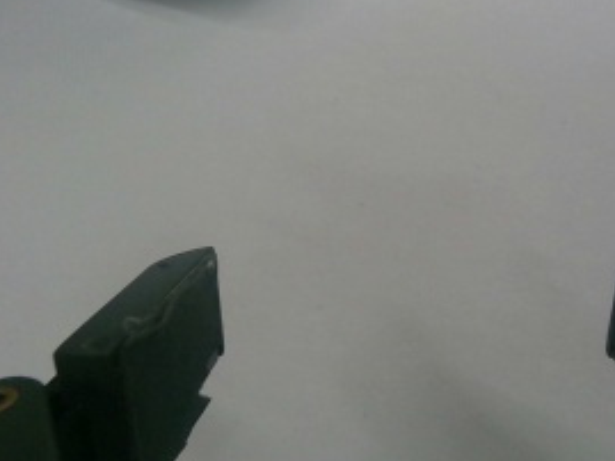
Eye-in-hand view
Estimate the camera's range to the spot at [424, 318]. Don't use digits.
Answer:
Fifteen centimetres.
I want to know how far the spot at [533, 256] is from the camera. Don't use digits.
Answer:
Sixteen centimetres.
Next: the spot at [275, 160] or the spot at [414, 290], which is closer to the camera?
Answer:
The spot at [414, 290].
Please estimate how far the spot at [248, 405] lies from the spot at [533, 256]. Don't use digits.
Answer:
Ten centimetres.
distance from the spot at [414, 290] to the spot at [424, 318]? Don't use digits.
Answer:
One centimetre.
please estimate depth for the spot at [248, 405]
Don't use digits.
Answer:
Fourteen centimetres.
